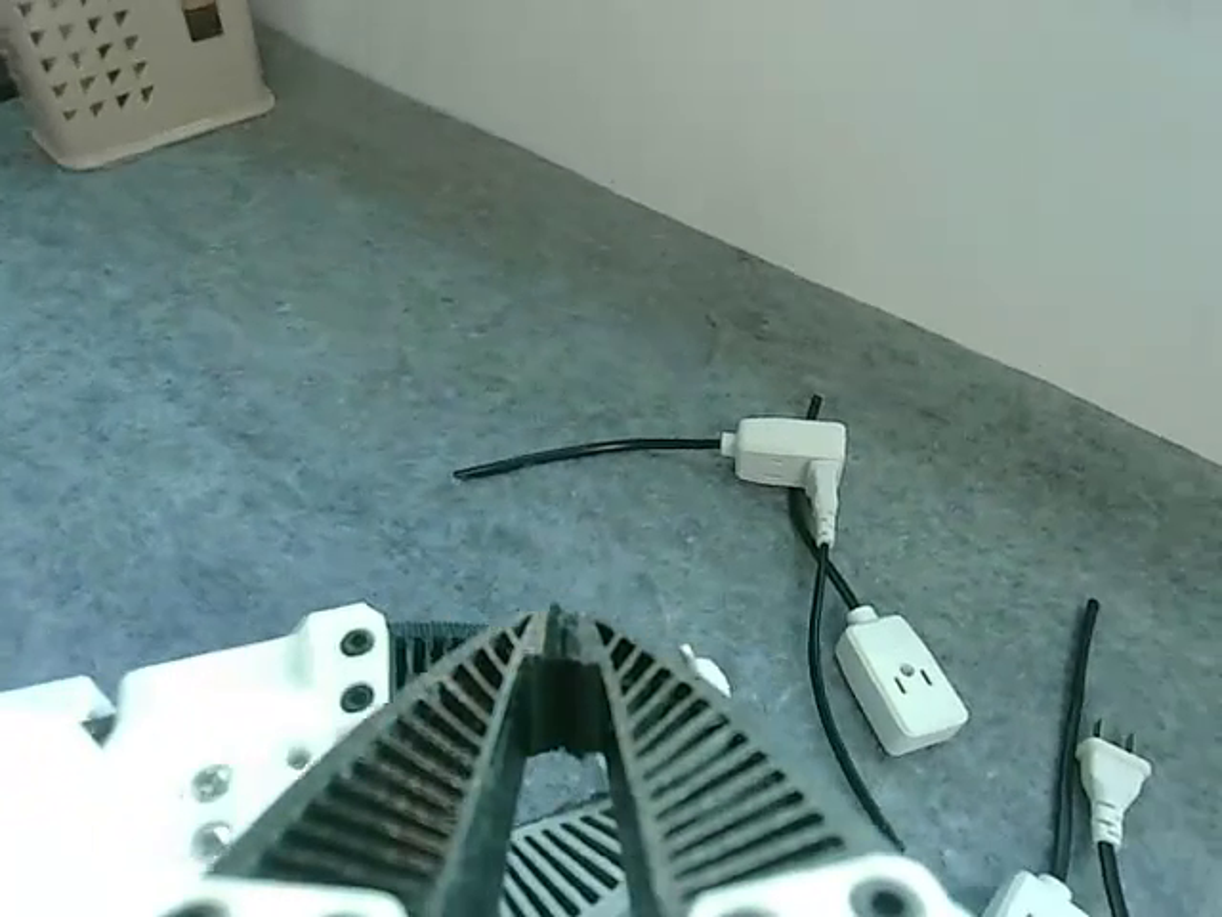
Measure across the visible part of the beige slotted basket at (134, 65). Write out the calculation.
Actual span ≈ 15.2 cm
Edges: (16, 85), (266, 85)
Span in the image = 266 - 16 = 250 px
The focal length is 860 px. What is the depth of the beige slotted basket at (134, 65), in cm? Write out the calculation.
Depth = focal length × actual span / span in the image = 860 × 15.2 / 250 = 52.3 cm
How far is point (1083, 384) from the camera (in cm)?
47.7
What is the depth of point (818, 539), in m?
0.377
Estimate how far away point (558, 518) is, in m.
0.387
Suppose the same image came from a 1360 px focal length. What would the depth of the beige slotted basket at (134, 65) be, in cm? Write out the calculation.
Depth = focal length × actual span / span in the image = 1360 × 15.2 / 250 = 82.7 cm
